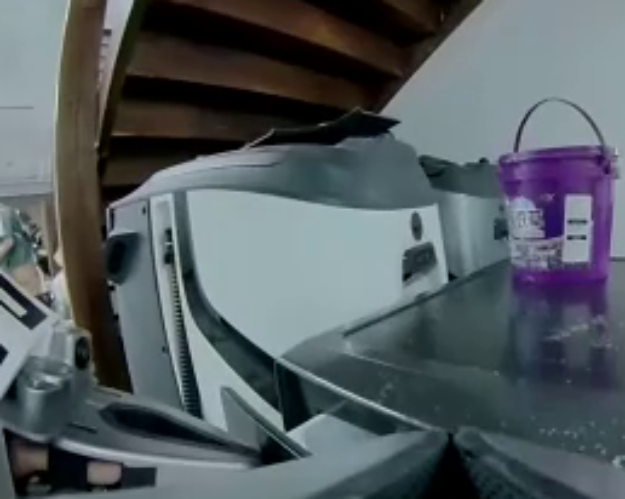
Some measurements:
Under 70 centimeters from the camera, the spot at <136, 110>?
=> no
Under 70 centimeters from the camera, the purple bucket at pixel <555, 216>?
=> yes
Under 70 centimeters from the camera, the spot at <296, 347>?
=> yes
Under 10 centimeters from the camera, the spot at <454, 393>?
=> no
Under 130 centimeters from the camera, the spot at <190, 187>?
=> yes
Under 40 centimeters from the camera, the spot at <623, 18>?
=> no
